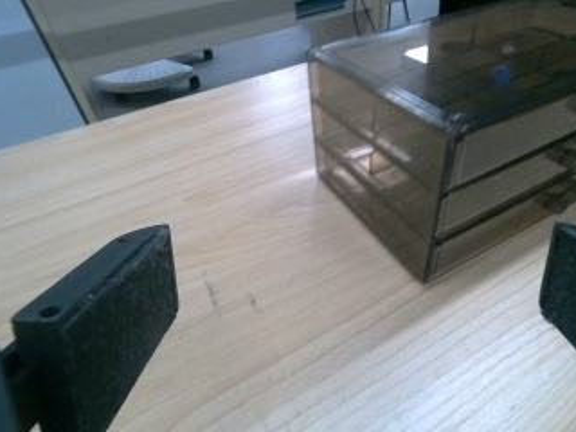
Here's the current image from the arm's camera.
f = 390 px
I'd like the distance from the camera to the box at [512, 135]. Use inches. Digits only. 7.2
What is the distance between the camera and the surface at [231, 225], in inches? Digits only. 11.3
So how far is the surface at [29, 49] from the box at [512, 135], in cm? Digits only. 128.9
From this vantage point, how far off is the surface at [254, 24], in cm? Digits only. 137.1
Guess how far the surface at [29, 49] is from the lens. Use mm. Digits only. 1102
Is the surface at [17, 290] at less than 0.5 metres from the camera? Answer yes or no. yes
